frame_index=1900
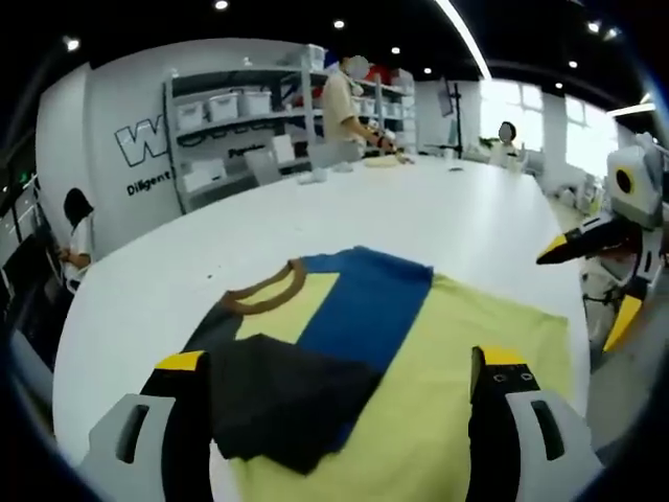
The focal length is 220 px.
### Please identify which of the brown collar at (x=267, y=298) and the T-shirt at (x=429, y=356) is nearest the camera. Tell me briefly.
the T-shirt

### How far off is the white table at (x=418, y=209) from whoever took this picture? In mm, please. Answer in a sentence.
It's roughly 559 millimeters from the lens.

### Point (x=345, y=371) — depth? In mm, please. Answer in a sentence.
It's roughly 190 millimeters from the lens.

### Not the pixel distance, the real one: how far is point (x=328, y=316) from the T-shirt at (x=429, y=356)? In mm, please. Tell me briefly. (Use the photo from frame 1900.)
Approximately 125 millimeters.

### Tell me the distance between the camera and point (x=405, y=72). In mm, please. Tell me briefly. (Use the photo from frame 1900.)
Around 3769 millimeters.

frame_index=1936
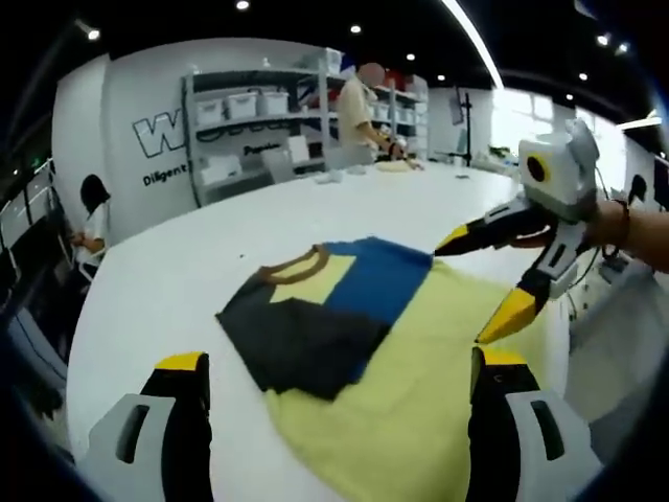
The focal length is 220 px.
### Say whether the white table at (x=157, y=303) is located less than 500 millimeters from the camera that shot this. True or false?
true

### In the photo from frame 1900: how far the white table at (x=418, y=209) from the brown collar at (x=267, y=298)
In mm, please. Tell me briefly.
About 446 millimeters, straight-line.

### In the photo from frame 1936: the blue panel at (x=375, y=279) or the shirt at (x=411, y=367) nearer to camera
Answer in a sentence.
The shirt is closer to the camera.

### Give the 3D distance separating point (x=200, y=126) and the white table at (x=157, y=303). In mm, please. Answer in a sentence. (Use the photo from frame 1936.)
It's about 1820 millimeters.

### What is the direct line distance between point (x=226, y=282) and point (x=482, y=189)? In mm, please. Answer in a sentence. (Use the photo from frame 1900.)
The distance is about 907 millimeters.

